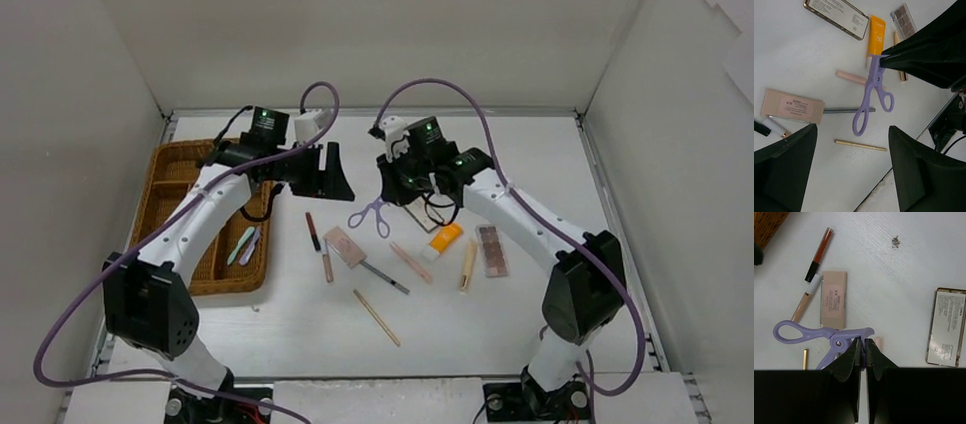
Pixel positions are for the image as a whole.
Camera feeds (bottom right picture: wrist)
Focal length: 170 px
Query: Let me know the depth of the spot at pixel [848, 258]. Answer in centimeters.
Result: 31.3cm or so.
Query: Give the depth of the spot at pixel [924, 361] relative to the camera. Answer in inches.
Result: That's 11.8in.
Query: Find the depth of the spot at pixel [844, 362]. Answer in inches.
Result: 3.6in.
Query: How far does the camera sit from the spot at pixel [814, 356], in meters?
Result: The depth is 0.334m.
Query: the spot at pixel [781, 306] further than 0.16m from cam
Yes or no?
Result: Yes.
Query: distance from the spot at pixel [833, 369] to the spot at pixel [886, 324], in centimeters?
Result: Just about 23.4cm.
